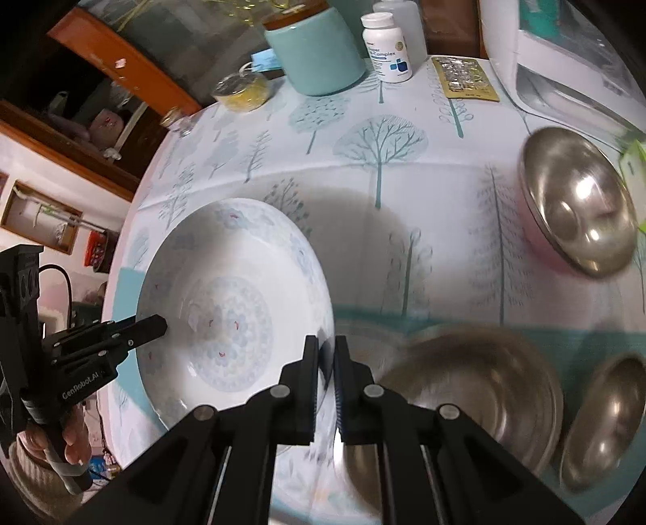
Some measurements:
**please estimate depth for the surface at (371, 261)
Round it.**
20 centimetres

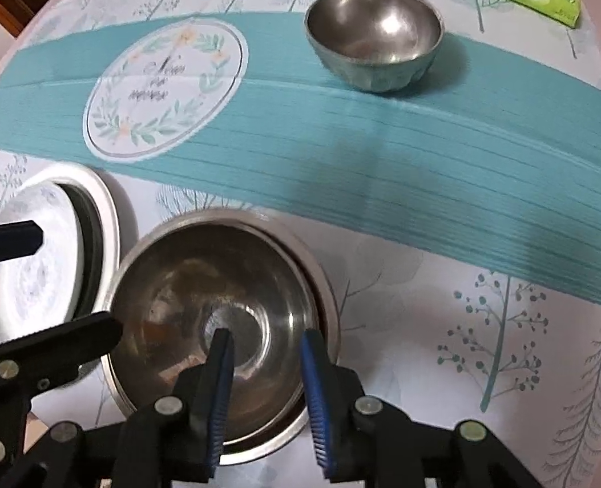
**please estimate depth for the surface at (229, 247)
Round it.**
20 centimetres

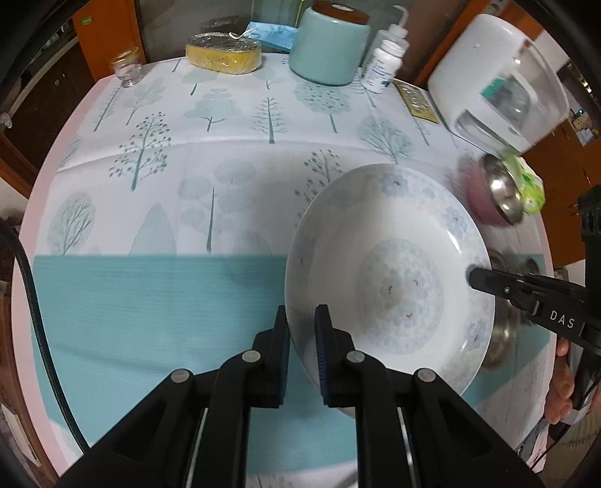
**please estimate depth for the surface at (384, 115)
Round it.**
30 centimetres

